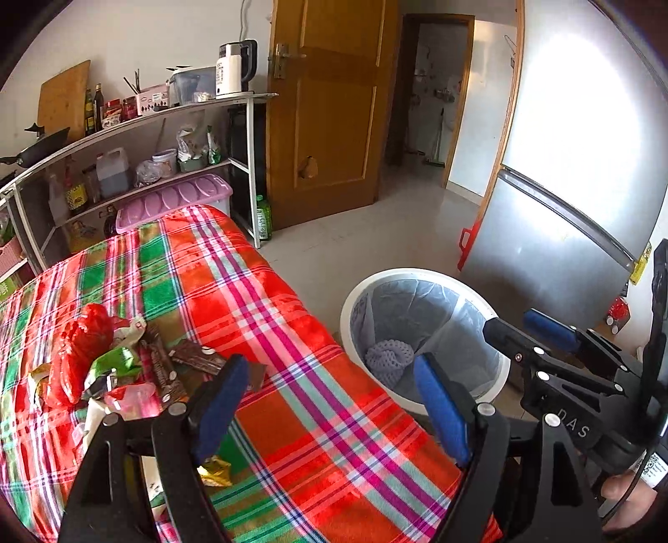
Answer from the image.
- From the camera, how far is the spot at pixel 464,239? Measure in mm. No need to be exact.
- ~1159 mm.
- What is the depth value of the spot at pixel 530,407? Measure in mm. No need to be exact.
- ~83 mm.
- The spot at pixel 334,188 or the spot at pixel 393,497: which one is nearer the camera?
- The spot at pixel 393,497.
- In terms of distance to the camera, which is greater: the spot at pixel 280,152 or the spot at pixel 428,129?
- The spot at pixel 428,129.
- Camera distance of the spot at pixel 373,169? Measure in mm. No need to be exact.
- ~1476 mm.
- Between the spot at pixel 393,497 and the spot at pixel 428,129, what's the distance? Measure in mm. No need to be exact.
- ~3653 mm.
- If I drew a straight line from the spot at pixel 373,169 to the spot at pixel 334,188, how long would it be? Measure in mm. No need to be exact.
- ~312 mm.
